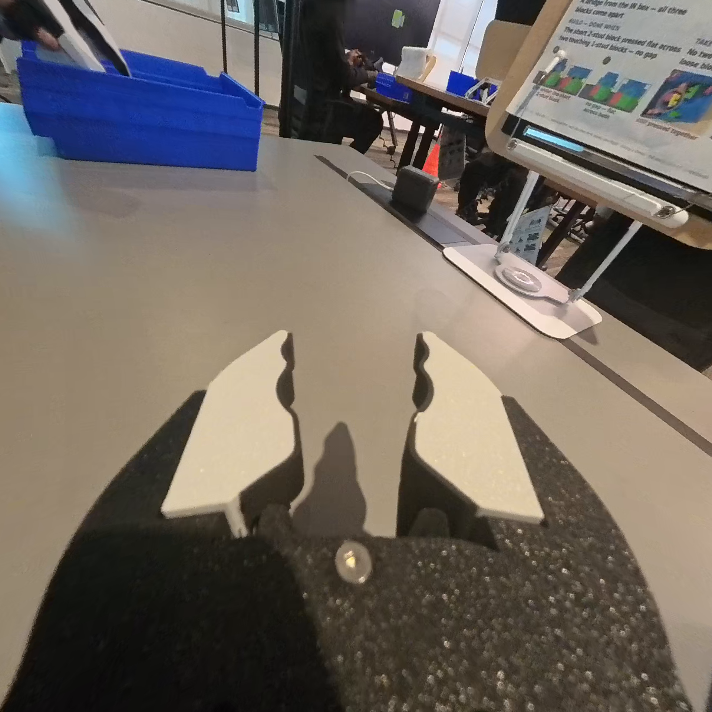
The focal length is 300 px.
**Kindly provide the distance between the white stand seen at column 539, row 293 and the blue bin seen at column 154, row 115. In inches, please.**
23.8 in

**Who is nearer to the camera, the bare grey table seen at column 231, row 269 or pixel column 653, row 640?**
pixel column 653, row 640

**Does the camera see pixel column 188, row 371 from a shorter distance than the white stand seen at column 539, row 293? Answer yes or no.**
yes

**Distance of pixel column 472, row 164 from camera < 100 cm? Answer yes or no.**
no

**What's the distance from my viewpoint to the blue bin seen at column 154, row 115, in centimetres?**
41.2 cm

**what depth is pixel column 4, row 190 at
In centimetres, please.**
32.6 cm

